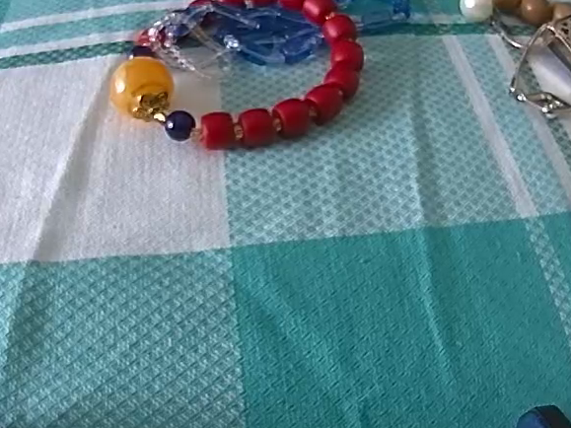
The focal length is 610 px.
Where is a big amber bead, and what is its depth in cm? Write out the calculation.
Position in the image: (141, 84)
Edges: (109, 87), (172, 87)
Apparent span = 172 - 109 = 63 px
Physical span ≈ 1.6 cm
Depth = focal length * physical span / apparent span = 610 * 1.6 / 63 = 15.5 cm
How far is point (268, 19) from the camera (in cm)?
17.7
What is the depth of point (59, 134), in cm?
15.9
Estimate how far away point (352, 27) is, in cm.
17.0
